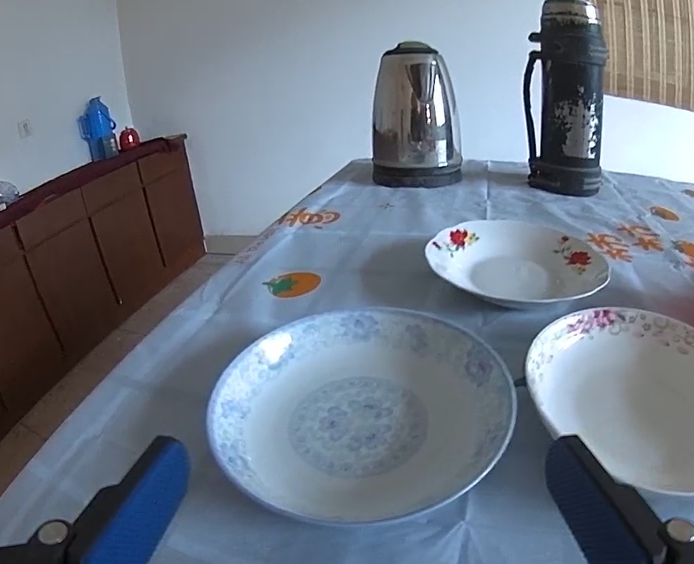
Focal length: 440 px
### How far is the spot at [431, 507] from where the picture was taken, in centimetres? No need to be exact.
17 centimetres.

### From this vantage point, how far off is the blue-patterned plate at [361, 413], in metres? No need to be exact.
0.26 metres.

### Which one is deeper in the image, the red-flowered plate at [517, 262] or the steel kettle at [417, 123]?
The steel kettle.

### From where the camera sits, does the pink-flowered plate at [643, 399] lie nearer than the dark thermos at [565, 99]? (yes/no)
Yes.

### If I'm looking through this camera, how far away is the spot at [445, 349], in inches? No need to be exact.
11 inches.

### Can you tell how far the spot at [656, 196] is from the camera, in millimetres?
633 millimetres.

